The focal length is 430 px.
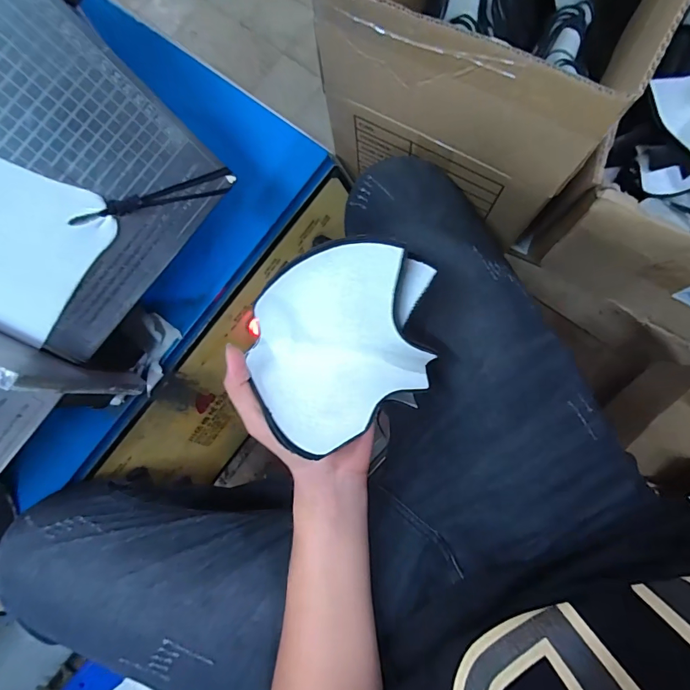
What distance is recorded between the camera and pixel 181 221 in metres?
0.400

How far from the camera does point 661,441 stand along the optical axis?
4.050ft

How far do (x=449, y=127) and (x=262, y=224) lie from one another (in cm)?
25.9

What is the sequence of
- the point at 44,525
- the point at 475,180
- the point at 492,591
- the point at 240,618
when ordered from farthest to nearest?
the point at 475,180 > the point at 44,525 > the point at 240,618 > the point at 492,591

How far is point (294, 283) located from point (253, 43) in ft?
6.337

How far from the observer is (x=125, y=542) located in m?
0.425

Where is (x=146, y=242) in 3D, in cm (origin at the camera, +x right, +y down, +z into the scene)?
(-18.2, -9.4, 39.0)

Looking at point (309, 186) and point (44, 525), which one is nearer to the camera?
point (44, 525)

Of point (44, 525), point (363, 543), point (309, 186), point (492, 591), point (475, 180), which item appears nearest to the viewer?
point (492, 591)

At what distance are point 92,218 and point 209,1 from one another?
1927 mm

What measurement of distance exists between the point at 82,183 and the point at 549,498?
1.537ft

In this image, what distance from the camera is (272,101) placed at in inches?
68.66

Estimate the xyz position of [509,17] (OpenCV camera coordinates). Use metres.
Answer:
(0.235, -0.467, 0.606)

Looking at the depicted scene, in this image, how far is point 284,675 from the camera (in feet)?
1.089

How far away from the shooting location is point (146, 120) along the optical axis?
14.09 inches

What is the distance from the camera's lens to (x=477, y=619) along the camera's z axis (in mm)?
306

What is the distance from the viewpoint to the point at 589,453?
0.374 m

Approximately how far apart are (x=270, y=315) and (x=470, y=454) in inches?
8.85

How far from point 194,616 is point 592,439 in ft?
1.275

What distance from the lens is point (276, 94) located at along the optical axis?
1762 millimetres

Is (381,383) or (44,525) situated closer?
(381,383)

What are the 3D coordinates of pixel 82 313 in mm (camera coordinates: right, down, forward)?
(-236, -28, 383)

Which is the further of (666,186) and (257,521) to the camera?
(666,186)
